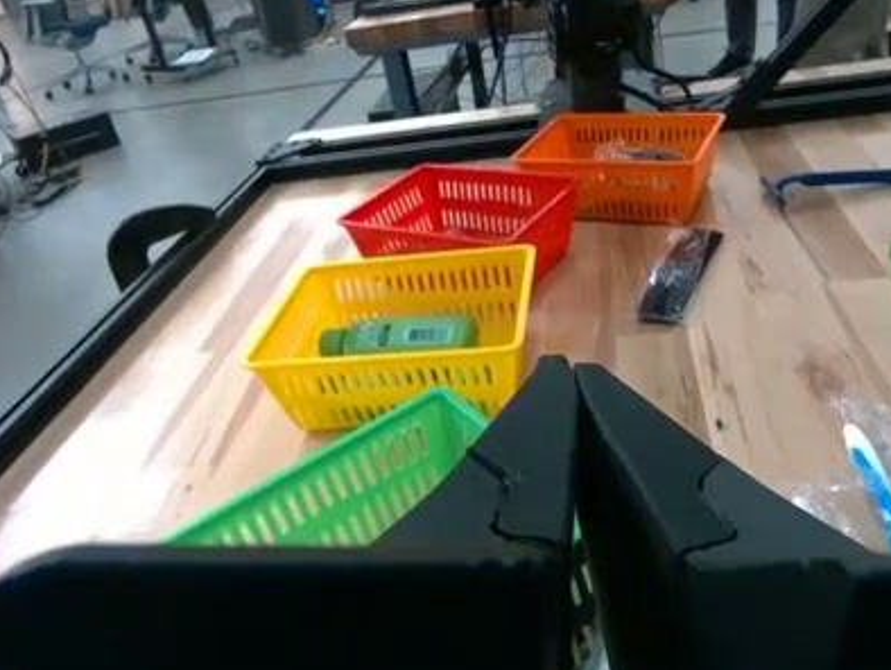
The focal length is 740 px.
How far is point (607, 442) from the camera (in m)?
0.081
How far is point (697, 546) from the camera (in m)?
0.059
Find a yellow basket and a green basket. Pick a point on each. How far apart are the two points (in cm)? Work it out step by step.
Yellow basket: pixel (333, 392), depth ≈ 46.3 cm
Green basket: pixel (333, 501), depth ≈ 37.2 cm
Offset in the image plane ≈ 4.7 cm
Depth offset = 46.3 - 37.2 = 9.1 cm
Distance = √(offset in the image plane² + depth offset²) = √(4.7² + 9.1²) = 10.2 cm
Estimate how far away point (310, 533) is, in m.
0.368
